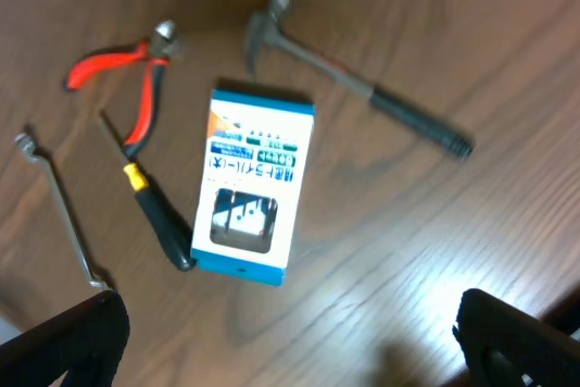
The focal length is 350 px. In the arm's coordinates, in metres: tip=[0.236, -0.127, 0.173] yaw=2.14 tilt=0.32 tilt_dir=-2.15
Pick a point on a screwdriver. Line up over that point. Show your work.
Screwdriver: pixel (174, 234)
Where the gripper would land: (319, 201)
Gap right in the picture ≈ -0.116 m
Gap up in the picture ≈ -0.028 m
Picture right, in the arm's axes = (cos(yaw), sin(yaw)) = (cos(2.14), sin(2.14)) = (-0.539, 0.842)
Picture up, in the arm's axes = (-sin(yaw), cos(yaw)) = (-0.842, -0.539)
Move = gap right × picture right + gap up × picture up = -0.116 × (-0.539, 0.842) + (-0.028) × (-0.842, -0.539) = (0.086, -0.083) m
Goal = tip + move = (0.236, -0.127) + (0.086, -0.083) = (0.322, -0.210) m
Length of the move = √(0.086² + (-0.083)²) = 0.120 m
Lined up to begin with (within 0.02 m)? 0.120 ≥ 0.02, so no
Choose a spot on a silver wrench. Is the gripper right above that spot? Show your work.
Silver wrench: pixel (24, 140)
Where the gripper would land: (319, 201)
Gap right in the picture ≈ -0.258 m
Gap up in the picture ≈ 0.048 m
Picture right, in the arm's axes = (cos(yaw), sin(yaw)) = (cos(2.14), sin(2.14)) = (-0.539, 0.842)
Picture up, in the arm's axes = (-sin(yaw), cos(yaw)) = (-0.842, -0.539)
Move = gap right × picture right + gap up × picture up = -0.258 × (-0.539, 0.842) + 0.048 × (-0.842, -0.539) = (0.099, -0.243) m
Goal = tip + move = (0.236, -0.127) + (0.099, -0.243) = (0.335, -0.370) m
Length of the move = √(0.099² + (-0.243)²) = 0.262 m
Lined up (within 0.02 m)? 0.262 ≥ 0.02, so no
